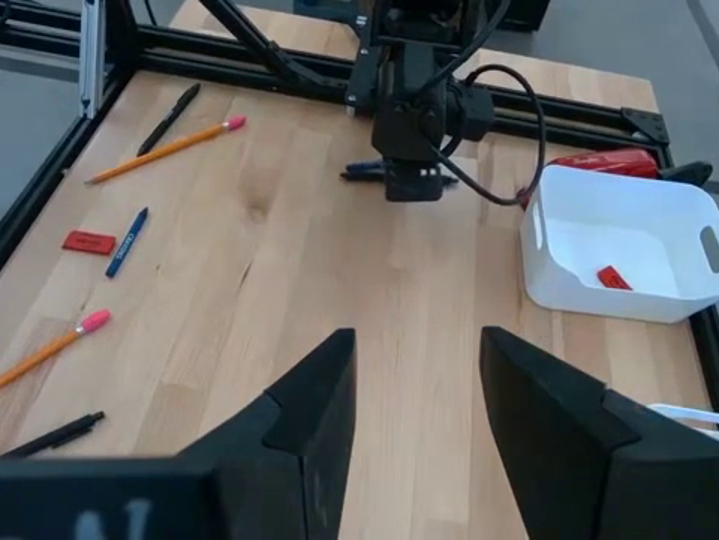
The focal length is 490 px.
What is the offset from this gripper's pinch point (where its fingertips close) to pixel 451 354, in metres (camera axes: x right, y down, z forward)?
(0.076, 0.065, 0.367)

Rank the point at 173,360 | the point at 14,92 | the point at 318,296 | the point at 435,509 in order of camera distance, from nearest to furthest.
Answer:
1. the point at 435,509
2. the point at 173,360
3. the point at 318,296
4. the point at 14,92

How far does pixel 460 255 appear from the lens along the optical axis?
0.542 m

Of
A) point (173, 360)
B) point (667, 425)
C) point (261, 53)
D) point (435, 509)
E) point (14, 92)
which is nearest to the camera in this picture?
point (667, 425)

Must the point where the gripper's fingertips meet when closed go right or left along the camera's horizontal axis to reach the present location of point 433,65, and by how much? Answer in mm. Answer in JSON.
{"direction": "right", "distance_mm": 45}

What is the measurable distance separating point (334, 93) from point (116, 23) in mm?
284

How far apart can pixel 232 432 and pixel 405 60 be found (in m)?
0.372

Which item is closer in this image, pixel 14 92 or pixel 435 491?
pixel 435 491

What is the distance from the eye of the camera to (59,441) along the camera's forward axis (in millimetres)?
405

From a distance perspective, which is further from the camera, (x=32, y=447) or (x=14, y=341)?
(x=14, y=341)

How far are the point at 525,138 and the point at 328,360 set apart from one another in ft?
2.121

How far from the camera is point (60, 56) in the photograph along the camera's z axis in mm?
675

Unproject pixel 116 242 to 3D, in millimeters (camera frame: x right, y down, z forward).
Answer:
(-253, -29, 517)

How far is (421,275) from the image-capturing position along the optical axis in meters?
0.524

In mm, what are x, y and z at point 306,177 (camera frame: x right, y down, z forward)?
(-63, -111, 588)

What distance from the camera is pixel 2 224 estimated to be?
51.6 centimetres

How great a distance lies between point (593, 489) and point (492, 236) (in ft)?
1.690

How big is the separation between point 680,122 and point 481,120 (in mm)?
2208

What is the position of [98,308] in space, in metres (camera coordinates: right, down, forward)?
(-0.250, 0.037, 0.476)

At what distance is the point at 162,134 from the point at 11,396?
33.4 centimetres

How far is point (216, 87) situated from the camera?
66.5 cm

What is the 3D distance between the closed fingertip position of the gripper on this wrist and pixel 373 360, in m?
0.364

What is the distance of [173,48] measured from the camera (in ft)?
2.248

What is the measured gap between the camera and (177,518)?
0.036m

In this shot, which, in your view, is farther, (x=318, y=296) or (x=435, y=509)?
(x=318, y=296)

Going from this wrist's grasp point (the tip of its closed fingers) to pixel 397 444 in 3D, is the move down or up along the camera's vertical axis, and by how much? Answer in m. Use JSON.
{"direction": "down", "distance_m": 0.135}

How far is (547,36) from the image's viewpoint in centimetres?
241.6
